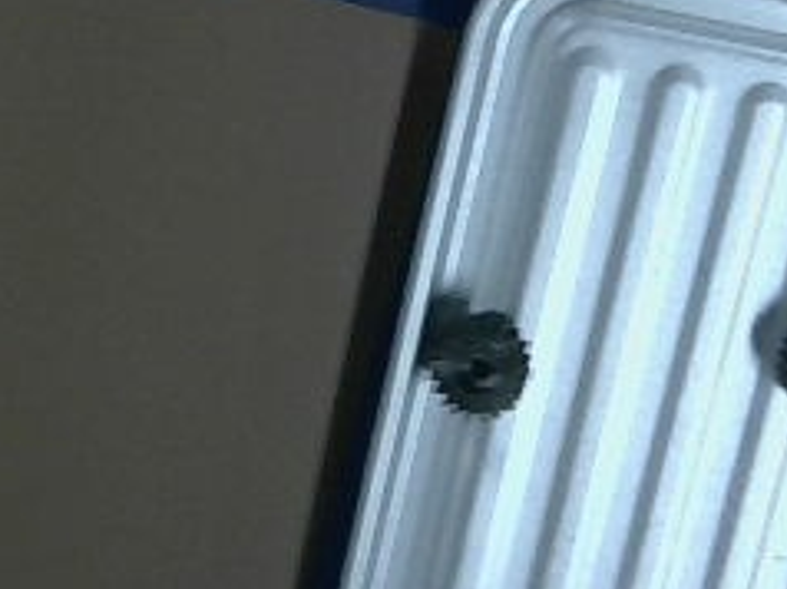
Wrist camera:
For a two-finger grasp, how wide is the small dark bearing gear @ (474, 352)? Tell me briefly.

To fit around the small dark bearing gear @ (474, 352), the fingers should spread 2 cm.

